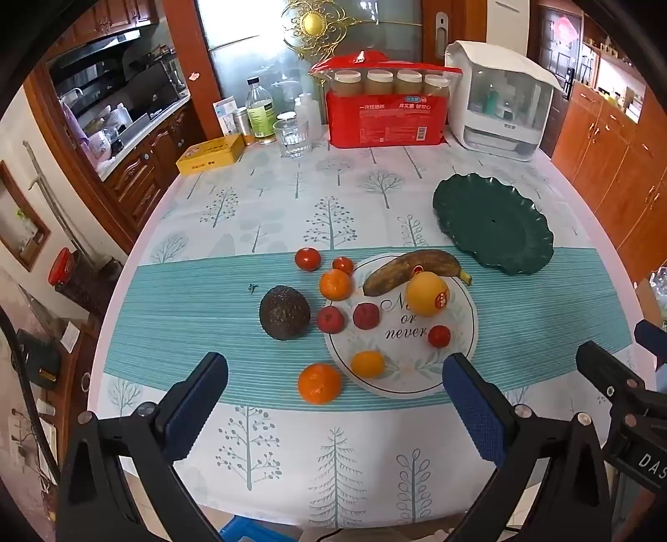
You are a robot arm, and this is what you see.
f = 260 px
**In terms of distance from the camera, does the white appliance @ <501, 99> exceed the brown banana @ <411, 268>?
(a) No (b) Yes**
b

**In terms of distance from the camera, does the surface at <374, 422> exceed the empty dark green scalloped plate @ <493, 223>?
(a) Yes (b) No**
b

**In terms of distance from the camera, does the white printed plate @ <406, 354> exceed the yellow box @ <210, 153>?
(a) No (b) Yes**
a

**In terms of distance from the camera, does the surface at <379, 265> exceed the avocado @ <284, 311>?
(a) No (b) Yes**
b

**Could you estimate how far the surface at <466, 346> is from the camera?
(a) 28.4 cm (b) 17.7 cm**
a

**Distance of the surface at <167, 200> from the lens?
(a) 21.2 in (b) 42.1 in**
a

